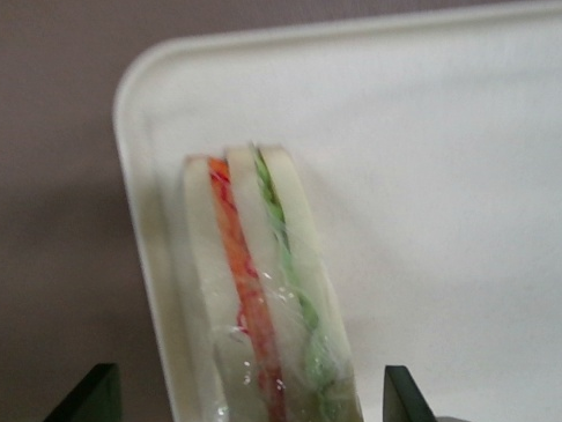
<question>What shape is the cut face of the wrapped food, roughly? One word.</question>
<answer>Rectangular</answer>
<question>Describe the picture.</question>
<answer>A plastic-wrapped sandwich with red and green fillings lies in a white tray on a brownish surface, with dark gripper tips at the bottom edge.</answer>
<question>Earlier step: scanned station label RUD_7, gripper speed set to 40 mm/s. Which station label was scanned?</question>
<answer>Station label RUD_7</answer>
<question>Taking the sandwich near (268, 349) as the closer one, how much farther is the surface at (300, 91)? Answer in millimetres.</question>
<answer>54 mm.</answer>
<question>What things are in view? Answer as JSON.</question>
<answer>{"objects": ["wrapped sandwich", "white tray", "brownish surface", "dark gripper tips"]}</answer>
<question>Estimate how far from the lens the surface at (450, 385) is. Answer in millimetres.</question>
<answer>233 mm.</answer>
